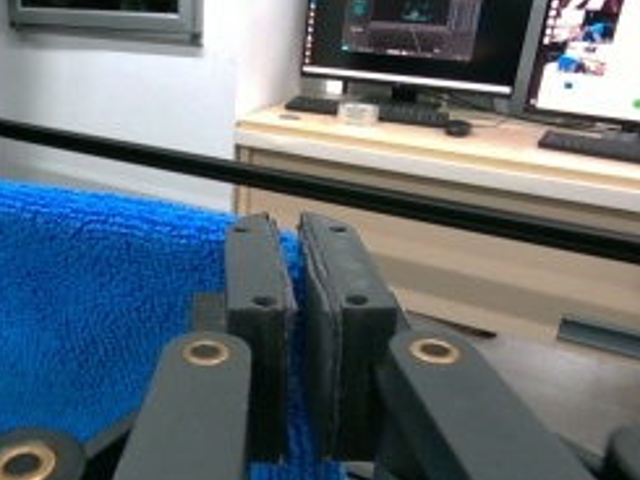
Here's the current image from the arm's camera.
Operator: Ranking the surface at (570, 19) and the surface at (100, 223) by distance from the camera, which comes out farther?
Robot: surface at (570, 19)
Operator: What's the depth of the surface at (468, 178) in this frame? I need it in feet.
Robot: 4
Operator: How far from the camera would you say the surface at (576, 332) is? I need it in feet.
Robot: 4
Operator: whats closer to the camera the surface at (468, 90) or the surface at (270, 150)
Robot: surface at (270, 150)
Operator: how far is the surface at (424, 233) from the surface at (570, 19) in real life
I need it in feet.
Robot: 2
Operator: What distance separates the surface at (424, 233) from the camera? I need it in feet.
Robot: 5
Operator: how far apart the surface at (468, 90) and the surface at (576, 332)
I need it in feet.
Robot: 2
